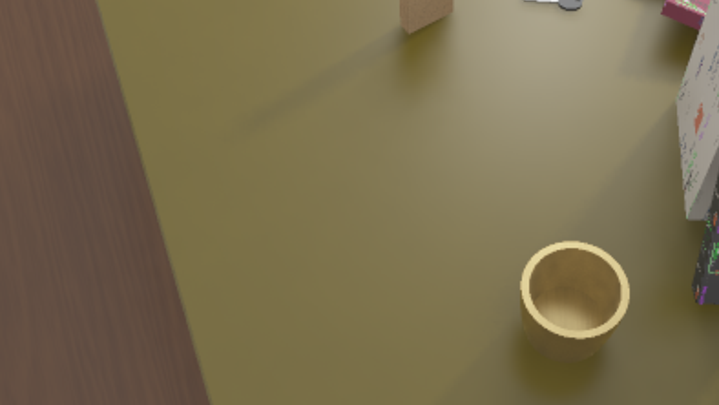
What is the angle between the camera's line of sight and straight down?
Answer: 32 deg.
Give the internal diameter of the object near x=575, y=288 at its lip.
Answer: 0.057 m.
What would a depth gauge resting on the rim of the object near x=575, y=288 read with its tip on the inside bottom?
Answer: 0.044 m.
